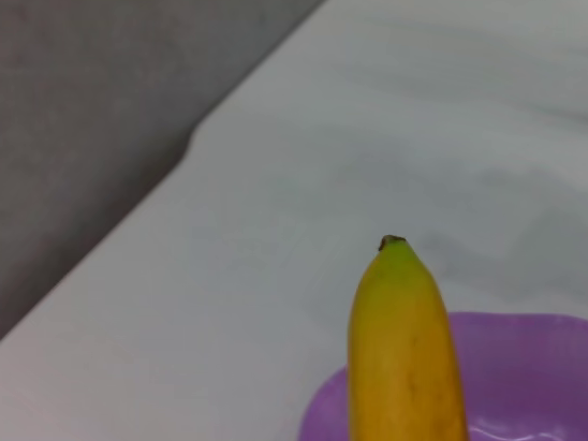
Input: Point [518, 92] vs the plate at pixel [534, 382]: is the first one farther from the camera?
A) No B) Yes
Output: B) Yes
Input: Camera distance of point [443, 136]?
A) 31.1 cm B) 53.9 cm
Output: B) 53.9 cm
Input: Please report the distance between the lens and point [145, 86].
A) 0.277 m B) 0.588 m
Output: B) 0.588 m
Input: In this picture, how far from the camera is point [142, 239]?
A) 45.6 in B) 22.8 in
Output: B) 22.8 in
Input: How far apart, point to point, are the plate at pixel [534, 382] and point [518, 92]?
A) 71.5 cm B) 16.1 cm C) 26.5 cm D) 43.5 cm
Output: C) 26.5 cm
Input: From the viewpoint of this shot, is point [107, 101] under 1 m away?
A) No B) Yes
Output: B) Yes
